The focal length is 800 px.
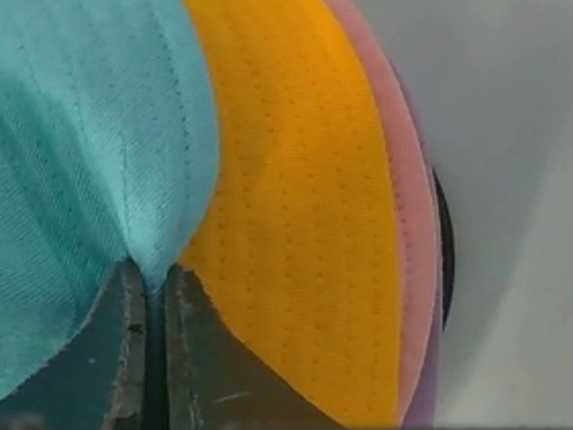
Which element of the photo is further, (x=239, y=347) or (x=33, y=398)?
(x=239, y=347)

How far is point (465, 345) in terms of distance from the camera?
0.30m

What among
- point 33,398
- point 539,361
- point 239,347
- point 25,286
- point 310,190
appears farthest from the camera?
point 539,361

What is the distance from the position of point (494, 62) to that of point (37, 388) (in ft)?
0.81

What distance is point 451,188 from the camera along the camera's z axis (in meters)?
0.31

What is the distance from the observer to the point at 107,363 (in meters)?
0.10

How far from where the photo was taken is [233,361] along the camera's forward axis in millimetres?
99

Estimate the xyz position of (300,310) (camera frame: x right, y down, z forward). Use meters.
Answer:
(0.002, 0.018, 0.162)

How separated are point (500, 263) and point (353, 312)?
0.14 meters

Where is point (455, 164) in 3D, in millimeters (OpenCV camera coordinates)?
(60, -20, 305)

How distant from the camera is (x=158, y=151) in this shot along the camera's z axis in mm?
146

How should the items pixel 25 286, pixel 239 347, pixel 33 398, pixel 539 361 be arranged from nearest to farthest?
pixel 33 398 → pixel 239 347 → pixel 25 286 → pixel 539 361

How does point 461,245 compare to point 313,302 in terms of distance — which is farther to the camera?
point 461,245

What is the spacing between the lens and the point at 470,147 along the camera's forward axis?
0.990 ft

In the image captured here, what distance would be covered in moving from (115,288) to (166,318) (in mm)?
15

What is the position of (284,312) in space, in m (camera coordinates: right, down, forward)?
(-0.001, 0.019, 0.162)

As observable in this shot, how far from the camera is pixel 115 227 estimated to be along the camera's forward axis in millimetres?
145

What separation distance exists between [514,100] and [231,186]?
0.16 metres

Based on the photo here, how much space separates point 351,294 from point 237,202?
0.03 metres

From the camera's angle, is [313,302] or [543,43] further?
[543,43]

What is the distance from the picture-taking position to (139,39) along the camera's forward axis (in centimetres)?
15.4

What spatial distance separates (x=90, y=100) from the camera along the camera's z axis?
14.7 cm

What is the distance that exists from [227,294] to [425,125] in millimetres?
172
